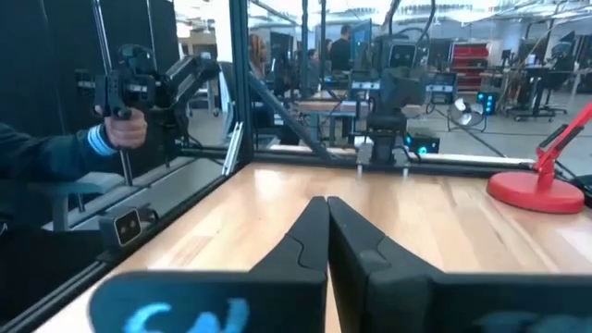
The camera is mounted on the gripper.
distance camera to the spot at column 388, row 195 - 63.3 cm
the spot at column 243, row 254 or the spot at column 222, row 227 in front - The spot at column 243, row 254
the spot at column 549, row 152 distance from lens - 59.8 cm
